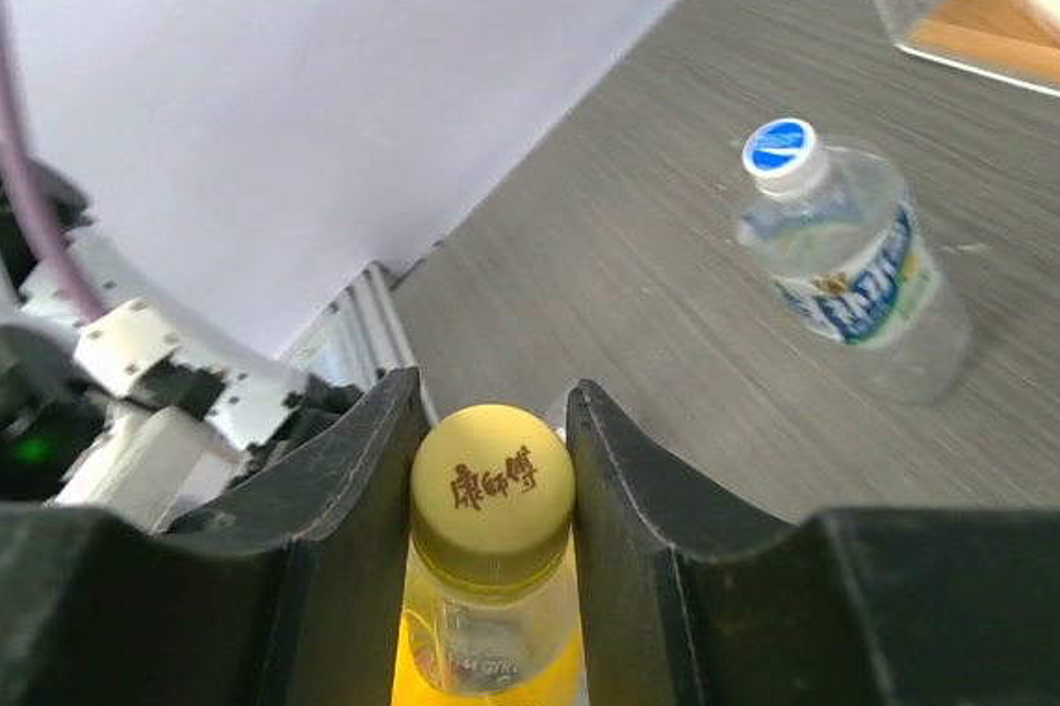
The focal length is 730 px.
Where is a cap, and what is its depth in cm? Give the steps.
Location: (492, 472)
Endpoints: (492, 405), (492, 588)
Span in pixels = 588 − 405 = 183 px
Physical span ≈ 3.1 cm
Depth = focal length × physical span / span in pixels = 730 × 3.1 / 183 = 12.4 cm
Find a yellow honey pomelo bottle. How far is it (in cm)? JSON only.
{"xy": [489, 654], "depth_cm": 14.5}
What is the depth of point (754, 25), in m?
0.65
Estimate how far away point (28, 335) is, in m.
0.30
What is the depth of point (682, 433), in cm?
49.2
